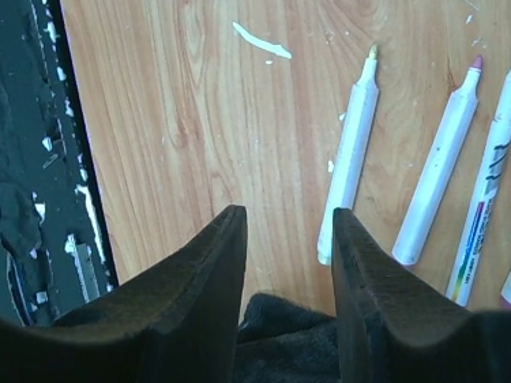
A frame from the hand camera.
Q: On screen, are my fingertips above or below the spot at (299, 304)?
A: above
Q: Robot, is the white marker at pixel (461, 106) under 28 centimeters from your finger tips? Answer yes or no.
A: yes
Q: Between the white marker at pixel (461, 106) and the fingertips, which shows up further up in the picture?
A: the white marker at pixel (461, 106)
